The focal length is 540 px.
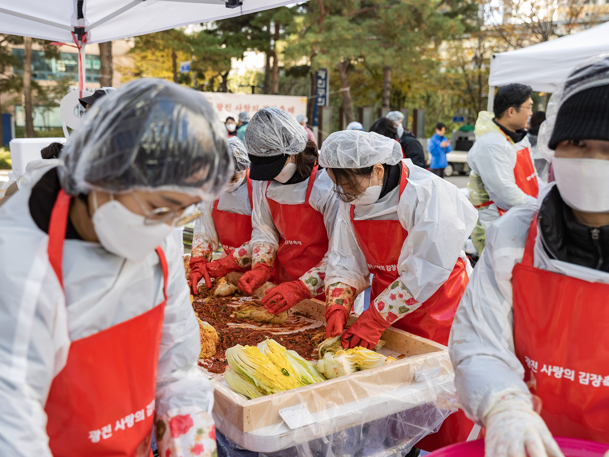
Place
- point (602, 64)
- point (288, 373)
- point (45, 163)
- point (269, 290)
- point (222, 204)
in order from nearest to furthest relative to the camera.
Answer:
1. point (602, 64)
2. point (288, 373)
3. point (45, 163)
4. point (269, 290)
5. point (222, 204)

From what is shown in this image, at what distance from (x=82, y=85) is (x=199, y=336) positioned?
446 centimetres

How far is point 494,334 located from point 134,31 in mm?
4732

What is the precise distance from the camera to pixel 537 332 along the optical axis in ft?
4.83

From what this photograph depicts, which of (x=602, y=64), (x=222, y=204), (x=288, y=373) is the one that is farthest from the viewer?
(x=222, y=204)

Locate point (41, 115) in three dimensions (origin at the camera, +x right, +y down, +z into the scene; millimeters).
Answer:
(-14190, -6096, 29007)

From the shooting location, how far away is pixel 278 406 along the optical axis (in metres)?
1.95

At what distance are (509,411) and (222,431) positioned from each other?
1.07m

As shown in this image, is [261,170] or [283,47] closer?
[261,170]

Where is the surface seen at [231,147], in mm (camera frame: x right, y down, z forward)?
(-481, -536, 3578)

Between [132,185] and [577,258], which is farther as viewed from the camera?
[577,258]

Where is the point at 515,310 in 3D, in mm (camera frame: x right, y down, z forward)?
(585, 227, 1509)

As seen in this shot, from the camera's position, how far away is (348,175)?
265 centimetres

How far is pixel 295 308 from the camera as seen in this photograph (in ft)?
10.7

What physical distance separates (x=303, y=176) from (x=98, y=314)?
2.19m

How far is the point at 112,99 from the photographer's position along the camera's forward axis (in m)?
1.13

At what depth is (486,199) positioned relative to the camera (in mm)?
5252

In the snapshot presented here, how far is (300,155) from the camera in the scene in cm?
325

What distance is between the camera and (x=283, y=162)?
3.13 m

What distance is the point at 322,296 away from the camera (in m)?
3.25

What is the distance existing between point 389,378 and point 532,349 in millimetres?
834

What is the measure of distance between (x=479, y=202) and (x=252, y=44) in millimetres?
16162
